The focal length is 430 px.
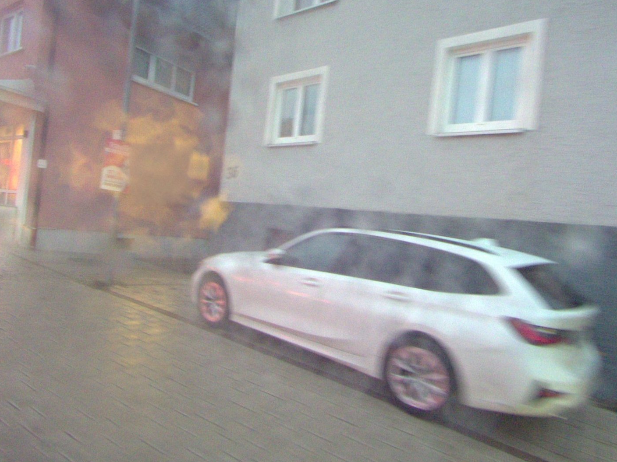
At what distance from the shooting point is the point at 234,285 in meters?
5.11

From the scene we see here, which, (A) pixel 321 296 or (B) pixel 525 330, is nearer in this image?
(B) pixel 525 330

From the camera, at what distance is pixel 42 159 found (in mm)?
10742

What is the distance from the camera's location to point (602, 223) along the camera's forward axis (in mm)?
4610

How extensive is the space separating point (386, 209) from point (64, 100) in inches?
367

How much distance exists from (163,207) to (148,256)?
1.58 m

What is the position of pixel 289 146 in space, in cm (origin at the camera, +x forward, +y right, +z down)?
(773, -34, -146)

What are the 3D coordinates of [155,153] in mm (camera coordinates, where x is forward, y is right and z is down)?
(13589, -4786, -2336)

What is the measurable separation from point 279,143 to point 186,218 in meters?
7.55

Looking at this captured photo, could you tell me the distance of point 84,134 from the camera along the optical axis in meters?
11.7

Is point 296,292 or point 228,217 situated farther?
point 228,217

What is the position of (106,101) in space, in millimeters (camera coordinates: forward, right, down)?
(12127, -5621, -3460)

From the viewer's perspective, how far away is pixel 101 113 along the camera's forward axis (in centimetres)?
1203

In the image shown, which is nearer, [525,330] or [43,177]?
[525,330]

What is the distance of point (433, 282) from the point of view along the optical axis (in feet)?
11.7

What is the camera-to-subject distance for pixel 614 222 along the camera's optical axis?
454 cm

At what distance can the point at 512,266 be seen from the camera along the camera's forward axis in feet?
11.1

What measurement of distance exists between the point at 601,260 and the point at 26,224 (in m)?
11.8

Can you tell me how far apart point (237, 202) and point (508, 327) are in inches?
249

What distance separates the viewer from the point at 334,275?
419 centimetres

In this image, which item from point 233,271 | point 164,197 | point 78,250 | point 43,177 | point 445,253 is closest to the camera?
point 445,253

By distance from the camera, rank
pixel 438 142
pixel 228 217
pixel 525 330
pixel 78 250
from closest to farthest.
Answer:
pixel 525 330 < pixel 438 142 < pixel 228 217 < pixel 78 250

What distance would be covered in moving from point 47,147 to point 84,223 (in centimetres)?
210
